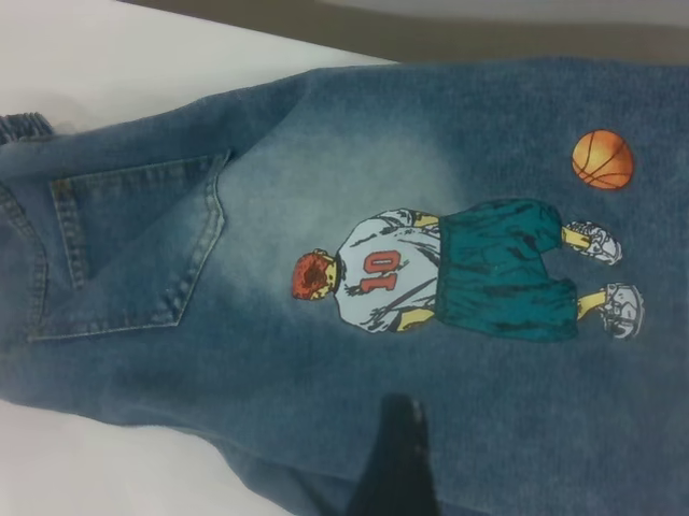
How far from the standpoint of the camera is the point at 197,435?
0.35 meters

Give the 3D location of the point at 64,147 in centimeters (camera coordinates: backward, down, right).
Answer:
(-36.9, -6.5, -15.4)

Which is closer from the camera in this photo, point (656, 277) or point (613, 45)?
point (656, 277)

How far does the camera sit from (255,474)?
1.084 ft

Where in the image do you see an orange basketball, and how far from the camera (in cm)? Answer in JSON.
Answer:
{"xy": [603, 158], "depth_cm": 28.4}

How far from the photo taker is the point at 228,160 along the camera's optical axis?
14.17 inches

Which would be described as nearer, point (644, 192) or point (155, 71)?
point (644, 192)

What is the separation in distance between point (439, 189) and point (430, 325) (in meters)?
0.06

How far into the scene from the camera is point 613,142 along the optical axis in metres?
0.29

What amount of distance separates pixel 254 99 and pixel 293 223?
8.1cm

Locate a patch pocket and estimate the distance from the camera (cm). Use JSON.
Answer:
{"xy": [129, 247], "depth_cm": 35.1}

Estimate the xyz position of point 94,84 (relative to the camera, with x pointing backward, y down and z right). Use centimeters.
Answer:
(-49.8, -13.6, -18.4)

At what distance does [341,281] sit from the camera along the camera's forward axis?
309 mm

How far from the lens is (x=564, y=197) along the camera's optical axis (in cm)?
28.0

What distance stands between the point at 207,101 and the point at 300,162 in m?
0.07

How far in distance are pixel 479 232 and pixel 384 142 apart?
68mm

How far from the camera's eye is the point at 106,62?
0.50m

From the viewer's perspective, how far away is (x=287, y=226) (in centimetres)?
32.5
